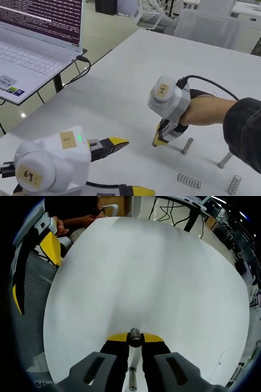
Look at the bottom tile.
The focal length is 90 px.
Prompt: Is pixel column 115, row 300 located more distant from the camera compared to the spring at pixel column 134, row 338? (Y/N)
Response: Y

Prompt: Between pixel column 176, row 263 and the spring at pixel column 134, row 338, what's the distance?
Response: around 7.2 inches

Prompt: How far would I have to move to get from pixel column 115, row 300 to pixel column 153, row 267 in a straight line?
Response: around 4.0 inches

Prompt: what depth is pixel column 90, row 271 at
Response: around 6.5 inches

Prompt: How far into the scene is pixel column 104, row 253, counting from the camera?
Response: around 7.1 inches

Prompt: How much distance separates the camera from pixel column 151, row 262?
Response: around 6.9 inches

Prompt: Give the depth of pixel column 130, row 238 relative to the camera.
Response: around 7.7 inches

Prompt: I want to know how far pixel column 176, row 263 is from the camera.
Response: around 7.0 inches

